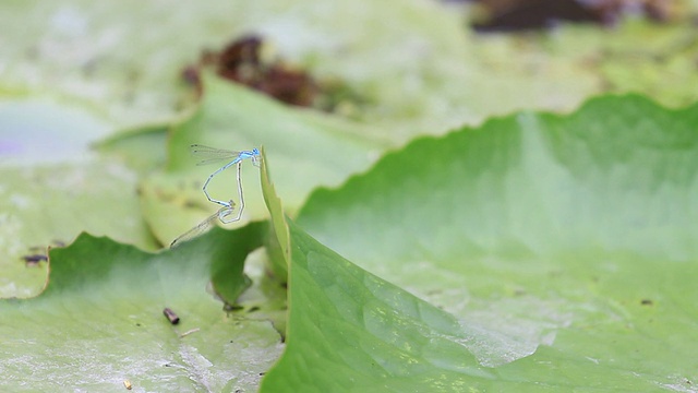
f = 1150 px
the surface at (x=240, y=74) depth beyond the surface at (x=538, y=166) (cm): 13.6
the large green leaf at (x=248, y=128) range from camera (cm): 40.7
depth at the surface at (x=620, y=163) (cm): 34.6
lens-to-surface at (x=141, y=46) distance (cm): 49.6
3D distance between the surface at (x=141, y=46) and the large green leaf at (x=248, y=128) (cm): 11.2
